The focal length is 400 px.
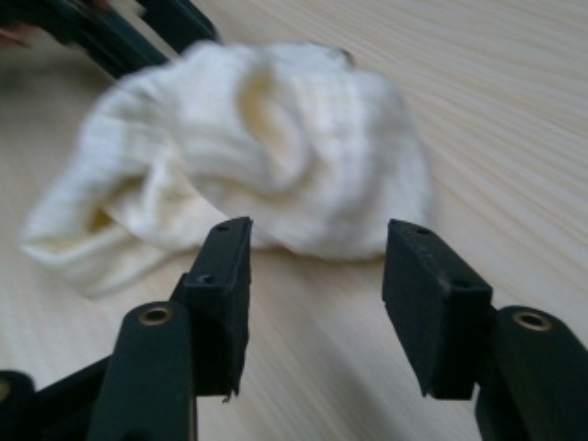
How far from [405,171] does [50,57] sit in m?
0.260

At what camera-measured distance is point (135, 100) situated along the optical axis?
138 millimetres

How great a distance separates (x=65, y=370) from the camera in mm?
135

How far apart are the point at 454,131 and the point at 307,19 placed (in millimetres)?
132

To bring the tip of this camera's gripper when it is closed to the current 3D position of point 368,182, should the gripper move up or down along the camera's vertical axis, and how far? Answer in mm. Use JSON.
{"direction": "up", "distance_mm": 19}

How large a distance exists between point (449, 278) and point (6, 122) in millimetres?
260

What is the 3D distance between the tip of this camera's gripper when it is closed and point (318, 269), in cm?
4.5

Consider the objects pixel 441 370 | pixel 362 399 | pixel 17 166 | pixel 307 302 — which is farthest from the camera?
pixel 17 166

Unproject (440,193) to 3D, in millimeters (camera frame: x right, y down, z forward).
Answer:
(62, -11, 172)

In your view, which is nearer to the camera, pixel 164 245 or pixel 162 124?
pixel 162 124

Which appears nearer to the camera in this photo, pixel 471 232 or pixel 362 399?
pixel 362 399

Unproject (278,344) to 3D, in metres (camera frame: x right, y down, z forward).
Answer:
(-0.006, 0.043, 0.139)

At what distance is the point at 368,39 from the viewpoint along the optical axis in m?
0.243

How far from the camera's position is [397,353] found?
13.5 cm

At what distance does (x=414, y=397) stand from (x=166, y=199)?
11.1cm

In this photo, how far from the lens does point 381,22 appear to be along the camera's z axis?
0.253 m

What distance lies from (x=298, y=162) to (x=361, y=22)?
0.174 metres

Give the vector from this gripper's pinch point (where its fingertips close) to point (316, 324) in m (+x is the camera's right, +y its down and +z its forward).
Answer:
(0.004, 0.030, 0.029)

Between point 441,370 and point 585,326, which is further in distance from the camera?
point 585,326

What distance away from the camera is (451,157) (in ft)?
0.605

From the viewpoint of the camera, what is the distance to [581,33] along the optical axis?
0.759 feet

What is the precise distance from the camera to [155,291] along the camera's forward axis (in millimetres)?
154

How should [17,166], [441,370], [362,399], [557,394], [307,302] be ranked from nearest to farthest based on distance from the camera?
[557,394] → [441,370] → [362,399] → [307,302] → [17,166]

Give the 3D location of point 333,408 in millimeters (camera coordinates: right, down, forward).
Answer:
(12, 59, 126)

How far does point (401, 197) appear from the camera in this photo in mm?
139

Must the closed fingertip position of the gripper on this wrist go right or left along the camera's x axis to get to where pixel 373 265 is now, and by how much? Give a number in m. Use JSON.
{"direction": "right", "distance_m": 0.026}

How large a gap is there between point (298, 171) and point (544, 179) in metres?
0.116
